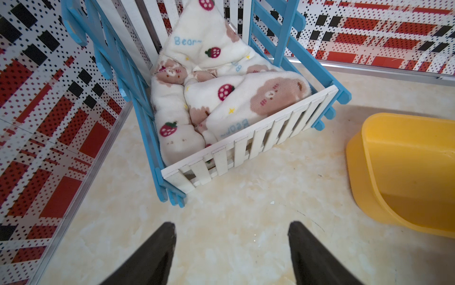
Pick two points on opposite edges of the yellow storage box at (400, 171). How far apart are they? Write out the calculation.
Actual size ≈ 16.4 cm
Edges: (400, 114), (400, 224)
Size in pixels = 224 − 114 = 110 px
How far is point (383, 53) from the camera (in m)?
0.41
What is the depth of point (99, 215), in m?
0.27
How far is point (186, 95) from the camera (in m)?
0.32
